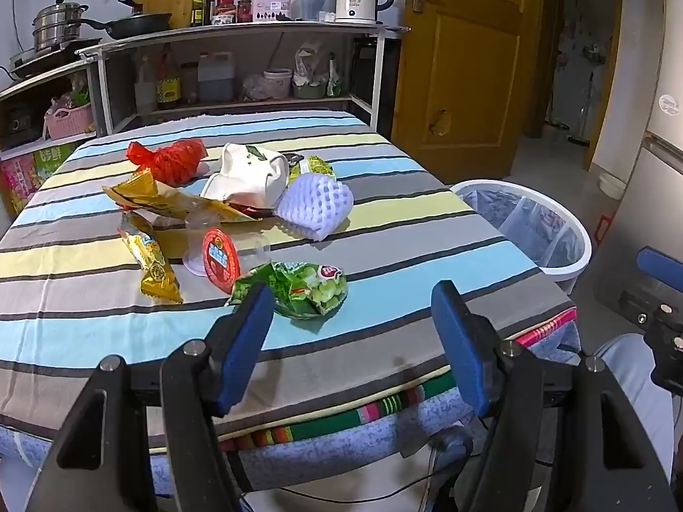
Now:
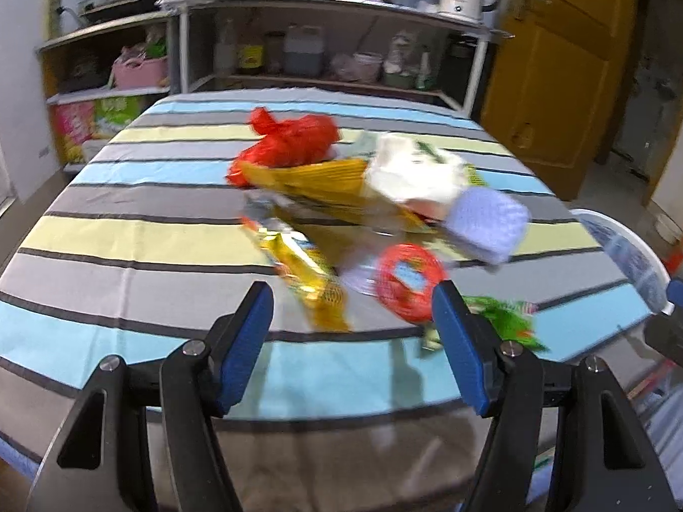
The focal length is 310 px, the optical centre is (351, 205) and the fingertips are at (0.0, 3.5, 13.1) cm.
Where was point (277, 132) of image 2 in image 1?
[151, 160]
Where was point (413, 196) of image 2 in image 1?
[237, 191]
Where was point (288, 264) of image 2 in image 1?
[140, 258]
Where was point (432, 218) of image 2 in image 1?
[254, 207]
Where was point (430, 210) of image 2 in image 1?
[251, 201]
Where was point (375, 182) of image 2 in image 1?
[214, 186]
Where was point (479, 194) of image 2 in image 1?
[302, 181]
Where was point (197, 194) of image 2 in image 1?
[97, 220]
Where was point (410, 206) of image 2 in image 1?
[231, 200]
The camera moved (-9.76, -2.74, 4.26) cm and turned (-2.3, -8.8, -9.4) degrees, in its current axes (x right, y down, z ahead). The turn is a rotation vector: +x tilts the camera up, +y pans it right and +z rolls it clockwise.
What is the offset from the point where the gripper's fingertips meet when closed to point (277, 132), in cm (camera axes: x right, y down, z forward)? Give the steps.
In image 1: (151, 160)
Lens distortion: too large to triangulate
Estimated depth ≈ 27.8 cm
Right of the camera ≈ -6.8 cm
Down from the camera ≈ -6.8 cm
From the fingertips = (right, down, depth) - fingertips = (-6.8, -6.8, 27.8) - (0.0, 3.5, 13.1) = (-6.8, -10.3, 14.7) cm
Between the fingers? no
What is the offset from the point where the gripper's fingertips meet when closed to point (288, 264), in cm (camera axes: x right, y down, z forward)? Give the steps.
In image 1: (140, 258)
Lens distortion: too large to triangulate
Estimated depth ≈ 18.0 cm
Right of the camera = (x - centre x) * depth / focal length = (288 - 351) * 18.0 / 310 = -3.7 cm
Down from the camera = (y - centre y) * depth / focal length = (264 - 205) * 18.0 / 310 = 3.4 cm
From the fingertips = (right, down, depth) - fingertips = (-3.7, 3.4, 18.0) - (0.0, 3.5, 13.1) = (-3.7, -0.1, 4.9) cm
Between the fingers? no
